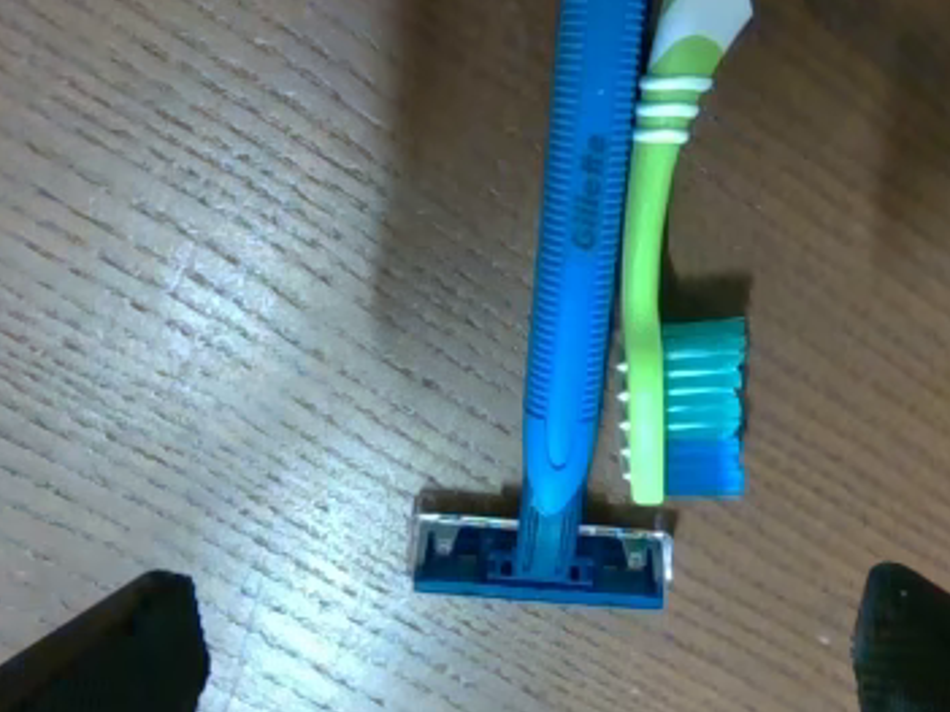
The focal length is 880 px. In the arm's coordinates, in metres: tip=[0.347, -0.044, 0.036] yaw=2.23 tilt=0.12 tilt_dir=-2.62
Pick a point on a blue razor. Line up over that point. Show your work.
Blue razor: pixel (534, 559)
Going straight down, the gripper lands at: (499, 415)
Gap right in the image ≈ 0.006 m
Gap up in the image ≈ -0.016 m
Image right, in the arm's axes = (cos(yaw), sin(yaw)) = (cos(2.23), sin(2.23)) = (-0.612, 0.790)
Image up, in the arm's axes = (-sin(yaw), cos(yaw)) = (-0.790, -0.612)
Move = gap right · image right + gap up · image up = 0.006 · (-0.612, 0.790) + (-0.016) · (-0.790, -0.612) = (0.009, 0.015) m
Target = tip + move = (0.347, -0.044) + (0.009, 0.015) = (0.356, -0.029) m
Length of the move = √(0.009² + 0.015²) = 0.017 m
Lined up already (within 0.02 m)? 0.017 < 0.02, so yes
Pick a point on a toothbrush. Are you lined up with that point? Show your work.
Toothbrush: pixel (683, 356)
Going straight down, the gripper lands at: (499, 415)
Gap right in the image ≈ 0.027 m
Gap up in the image ≈ 0.015 m
Image right, in the arm's axes = (cos(yaw), sin(yaw)) = (cos(2.23), sin(2.23)) = (-0.612, 0.790)
Image up, in the arm's axes = (-sin(yaw), cos(yaw)) = (-0.790, -0.612)
Move = gap right · image right + gap up · image up = 0.027 · (-0.612, 0.790) + 0.015 · (-0.790, -0.612) = (-0.028, 0.012) m
Target = tip + move = (0.347, -0.044) + (-0.028, 0.012) = (0.319, -0.032) m
Length of the move = √((-0.028)² + 0.012²) = 0.030 m
Lined up (within 0.02 m)? 0.030 ≥ 0.02, so no
